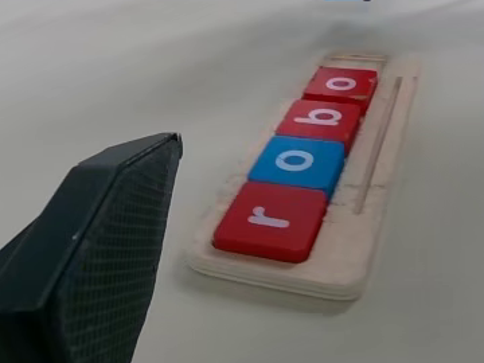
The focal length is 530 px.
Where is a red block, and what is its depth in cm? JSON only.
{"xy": [273, 221], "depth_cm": 16.8}
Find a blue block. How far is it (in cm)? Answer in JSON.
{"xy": [291, 160], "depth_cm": 19.4}
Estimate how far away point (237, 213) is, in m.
0.172
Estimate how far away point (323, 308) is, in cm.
15.3
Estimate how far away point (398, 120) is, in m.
0.228
